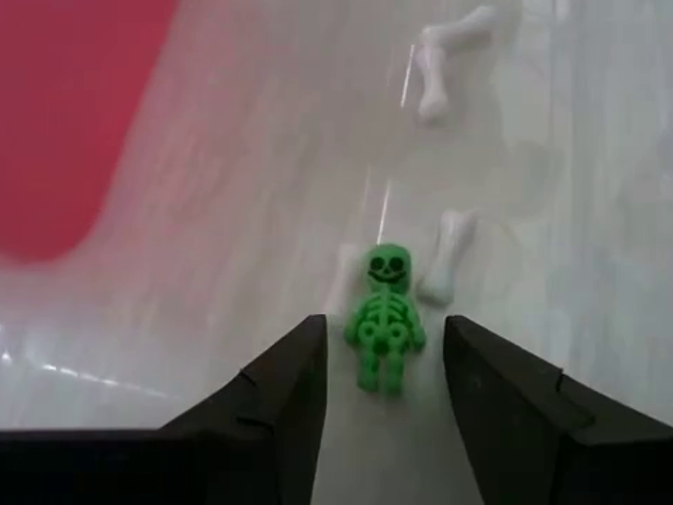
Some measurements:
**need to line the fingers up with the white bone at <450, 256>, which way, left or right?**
Right, as far as I can tell.

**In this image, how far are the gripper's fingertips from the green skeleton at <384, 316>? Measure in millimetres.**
8 millimetres from the fingertips.

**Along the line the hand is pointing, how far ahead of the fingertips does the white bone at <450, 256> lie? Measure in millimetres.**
13 millimetres forward.

